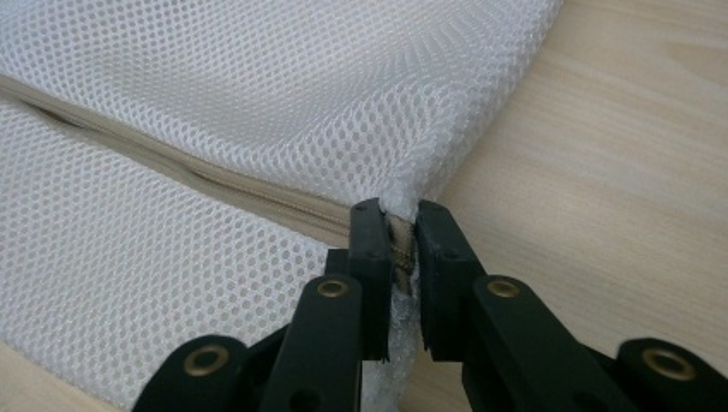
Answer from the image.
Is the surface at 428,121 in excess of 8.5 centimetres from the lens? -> Yep
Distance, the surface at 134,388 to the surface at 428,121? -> Looks like 12.3 centimetres.
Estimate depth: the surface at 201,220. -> Its depth is about 13.9 centimetres.
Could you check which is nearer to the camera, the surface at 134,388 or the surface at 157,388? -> The surface at 157,388 is closest.
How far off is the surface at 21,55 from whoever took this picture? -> 16.7 centimetres, roughly.
